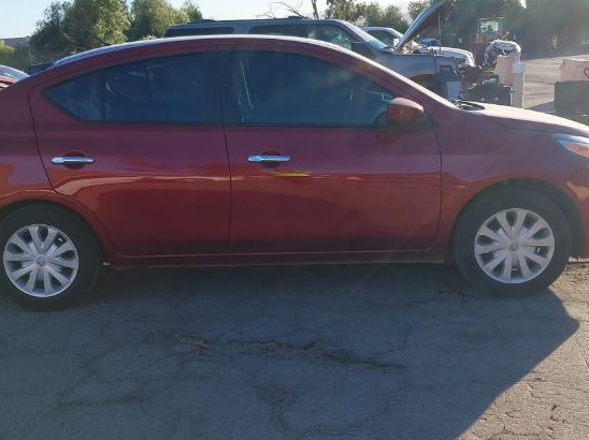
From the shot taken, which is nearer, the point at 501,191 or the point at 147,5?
the point at 501,191

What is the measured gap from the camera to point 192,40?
182 inches

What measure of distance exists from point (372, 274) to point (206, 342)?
5.06 ft

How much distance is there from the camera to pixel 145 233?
4.64 metres

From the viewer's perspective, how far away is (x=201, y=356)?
4066mm

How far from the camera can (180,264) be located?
15.7ft

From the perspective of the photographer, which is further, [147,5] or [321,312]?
[147,5]

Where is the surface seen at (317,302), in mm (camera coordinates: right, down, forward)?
(154, 548, 4785)

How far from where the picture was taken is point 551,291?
487cm

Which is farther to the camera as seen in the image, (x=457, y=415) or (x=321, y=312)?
(x=321, y=312)

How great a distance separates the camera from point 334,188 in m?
4.54

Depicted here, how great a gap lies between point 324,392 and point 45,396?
1426mm

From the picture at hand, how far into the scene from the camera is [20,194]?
4542 millimetres

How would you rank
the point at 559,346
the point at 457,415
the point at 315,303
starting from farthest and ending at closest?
the point at 315,303, the point at 559,346, the point at 457,415

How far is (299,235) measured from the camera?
463 centimetres

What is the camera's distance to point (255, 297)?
16.1 ft

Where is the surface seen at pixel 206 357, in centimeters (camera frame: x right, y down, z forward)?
(-50, 78, 405)

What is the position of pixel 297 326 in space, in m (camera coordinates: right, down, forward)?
(0.02, 0.66, 4.41)

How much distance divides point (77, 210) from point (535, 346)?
2.91 m

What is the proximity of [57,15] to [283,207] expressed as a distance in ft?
152

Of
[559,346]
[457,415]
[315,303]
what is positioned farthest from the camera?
[315,303]

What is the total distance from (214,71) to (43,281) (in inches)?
70.8

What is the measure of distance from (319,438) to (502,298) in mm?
2034
